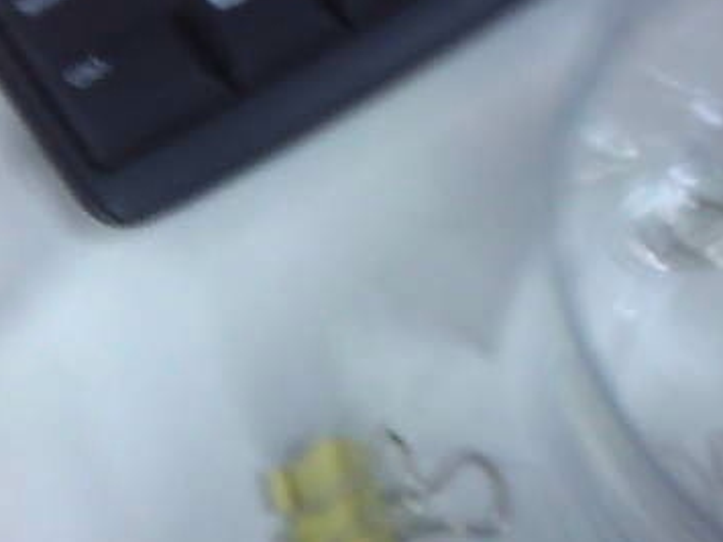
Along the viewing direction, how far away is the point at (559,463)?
15.2 centimetres
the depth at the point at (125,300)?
18.0 centimetres
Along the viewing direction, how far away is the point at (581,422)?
15.4 centimetres
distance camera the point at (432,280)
17.0 centimetres
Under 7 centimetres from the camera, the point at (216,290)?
No
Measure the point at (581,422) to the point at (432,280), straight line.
3.8 centimetres
